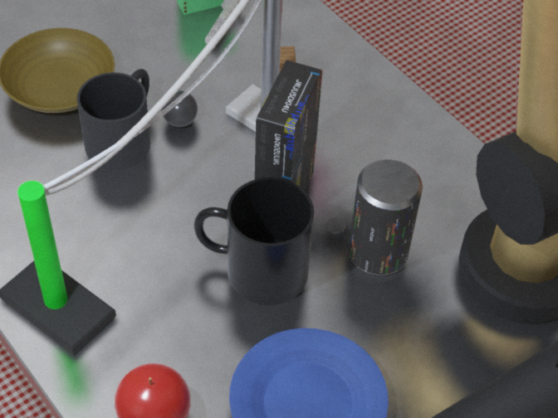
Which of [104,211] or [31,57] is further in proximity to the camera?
[31,57]

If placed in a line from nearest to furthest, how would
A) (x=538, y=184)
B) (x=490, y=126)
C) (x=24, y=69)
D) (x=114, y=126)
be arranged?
(x=538, y=184) → (x=114, y=126) → (x=24, y=69) → (x=490, y=126)

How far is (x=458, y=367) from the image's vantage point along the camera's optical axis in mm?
1117

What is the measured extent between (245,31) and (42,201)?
0.500m

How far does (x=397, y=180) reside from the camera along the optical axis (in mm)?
1108

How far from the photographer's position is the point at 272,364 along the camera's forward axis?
1102mm

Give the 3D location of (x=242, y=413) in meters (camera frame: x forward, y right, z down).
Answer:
(1.062, -0.036, 0.197)

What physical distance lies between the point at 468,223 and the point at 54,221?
18.12 inches

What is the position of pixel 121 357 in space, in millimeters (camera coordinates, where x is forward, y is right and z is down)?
(1112, -159, 149)

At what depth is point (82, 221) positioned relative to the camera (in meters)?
1.216

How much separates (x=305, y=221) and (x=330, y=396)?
7.15 inches

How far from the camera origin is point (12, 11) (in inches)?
55.96

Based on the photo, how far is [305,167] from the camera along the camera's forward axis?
121.2cm

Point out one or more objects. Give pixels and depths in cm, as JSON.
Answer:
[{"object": "can", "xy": [384, 216], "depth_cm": 109.9}, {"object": "mug", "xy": [111, 105], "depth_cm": 128.5}, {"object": "ball", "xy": [182, 110], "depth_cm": 127.6}, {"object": "bowl", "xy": [52, 68], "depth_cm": 135.5}]

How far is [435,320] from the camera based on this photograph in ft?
3.776

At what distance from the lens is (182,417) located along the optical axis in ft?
3.376

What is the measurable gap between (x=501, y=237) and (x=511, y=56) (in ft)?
4.046
